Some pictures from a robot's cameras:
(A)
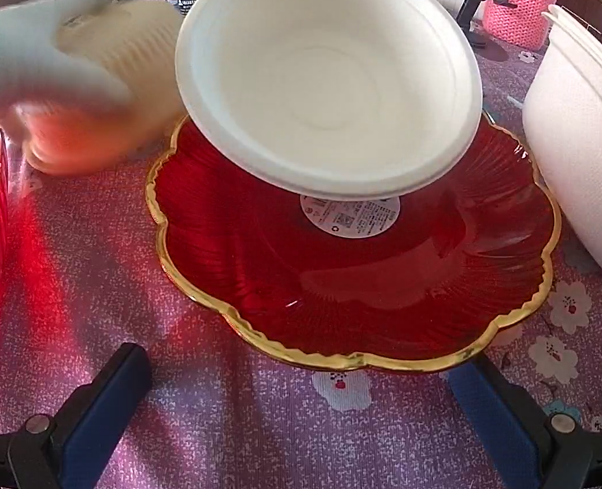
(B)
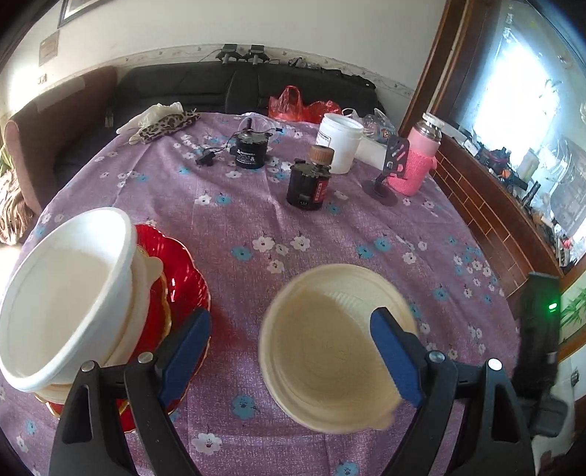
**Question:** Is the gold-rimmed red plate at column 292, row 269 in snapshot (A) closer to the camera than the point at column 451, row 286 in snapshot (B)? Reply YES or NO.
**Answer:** YES

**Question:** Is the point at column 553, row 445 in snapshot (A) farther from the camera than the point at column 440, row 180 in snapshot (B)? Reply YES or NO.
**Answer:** NO

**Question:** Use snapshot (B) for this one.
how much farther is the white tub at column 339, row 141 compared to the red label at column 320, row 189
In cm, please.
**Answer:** 6.9 centimeters

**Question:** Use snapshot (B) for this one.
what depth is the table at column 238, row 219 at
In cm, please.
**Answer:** 29.7 centimeters

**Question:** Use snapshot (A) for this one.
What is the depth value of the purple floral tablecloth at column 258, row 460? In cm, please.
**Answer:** 9.1 centimeters

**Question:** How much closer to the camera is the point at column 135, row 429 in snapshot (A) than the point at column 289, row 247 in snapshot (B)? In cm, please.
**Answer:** 19.0 centimeters

